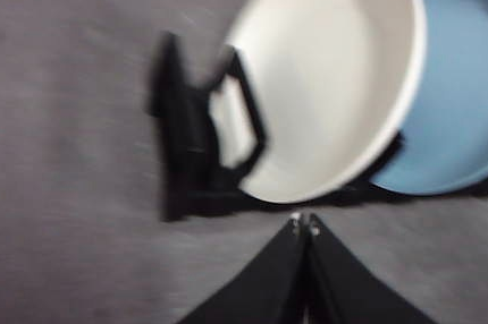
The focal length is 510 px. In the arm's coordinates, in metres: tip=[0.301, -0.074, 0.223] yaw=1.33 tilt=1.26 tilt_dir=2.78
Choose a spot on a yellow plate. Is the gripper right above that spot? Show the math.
Yellow plate: pixel (325, 70)
Going straight down, the gripper lands: below the picture
Offset right in the picture ≈ 0.054 m
Offset up in the picture ≈ 0.251 m
Picture right, in the arm's axes = (cos(yaw), sin(yaw)) = (cos(1.33), sin(1.33)) = (0.238, 0.971)
Picture up, in the arm's axes = (-sin(yaw), cos(yaw)) = (-0.971, 0.238)
Move = offset right × picture right + offset up × picture up = 0.054 × (0.238, 0.971) + 0.251 × (-0.971, 0.238) = (-0.231, 0.112) m
Goal = tip + move = (0.301, -0.074) + (-0.231, 0.112) = (0.070, 0.038) m
Length of the move = √((-0.231)² + 0.112²) = 0.257 m
Lined up (within 0.02 m)? 0.257 ≥ 0.02, so no
